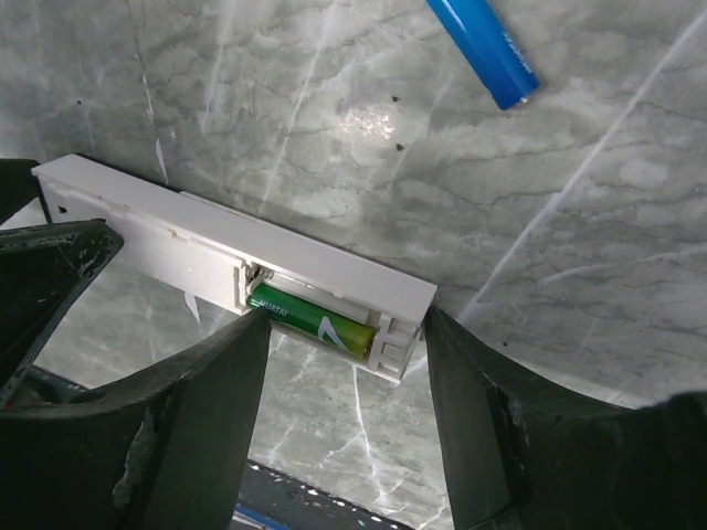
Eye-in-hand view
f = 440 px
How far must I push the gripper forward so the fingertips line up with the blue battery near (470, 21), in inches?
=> 0.7
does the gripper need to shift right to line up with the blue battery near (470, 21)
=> yes
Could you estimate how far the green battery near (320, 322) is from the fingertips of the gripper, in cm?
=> 1.3
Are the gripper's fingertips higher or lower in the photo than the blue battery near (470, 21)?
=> lower
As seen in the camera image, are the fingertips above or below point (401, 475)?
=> above
